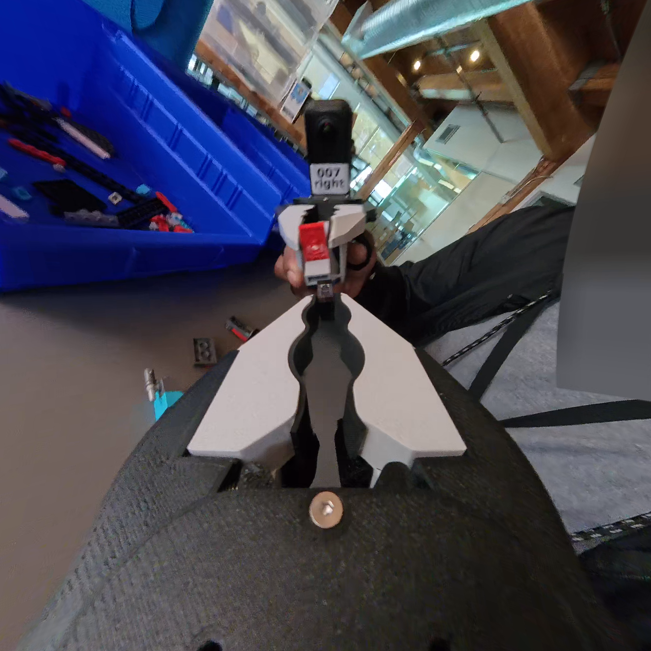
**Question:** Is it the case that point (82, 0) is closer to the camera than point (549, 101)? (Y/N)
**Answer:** Y

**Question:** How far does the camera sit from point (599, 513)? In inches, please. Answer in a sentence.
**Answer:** I'd say 8.4 inches.

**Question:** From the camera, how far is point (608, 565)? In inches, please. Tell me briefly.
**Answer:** Maybe 8.0 inches.

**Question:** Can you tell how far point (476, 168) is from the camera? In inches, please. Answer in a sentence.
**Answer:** It's 178.6 inches away.

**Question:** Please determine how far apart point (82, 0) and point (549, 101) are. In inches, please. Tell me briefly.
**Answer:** ~181.5 inches

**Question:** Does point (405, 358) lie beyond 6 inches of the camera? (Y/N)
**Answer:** N

